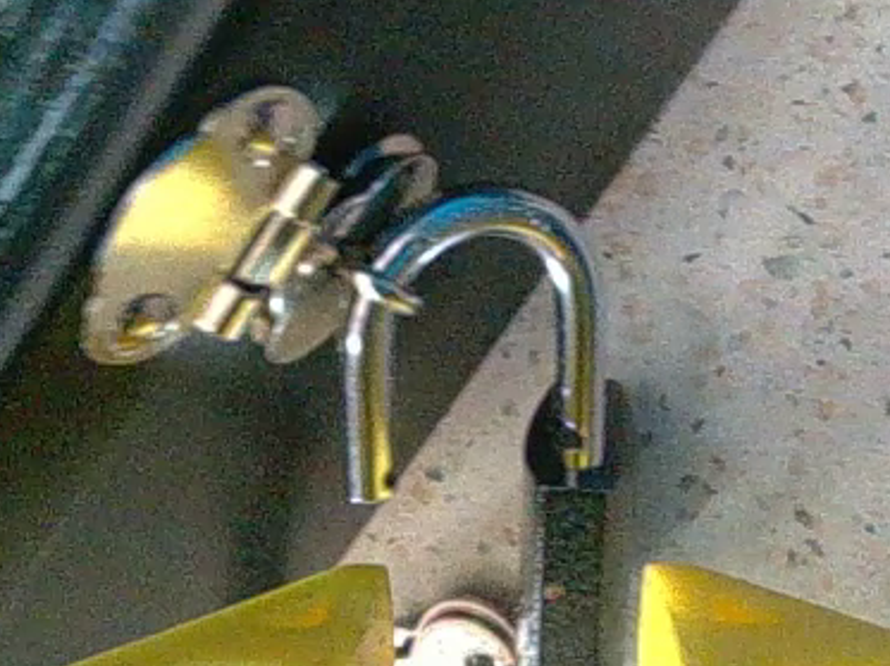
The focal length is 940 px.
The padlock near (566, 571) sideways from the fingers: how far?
Right 6 millimetres
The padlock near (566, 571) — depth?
Around 110 millimetres
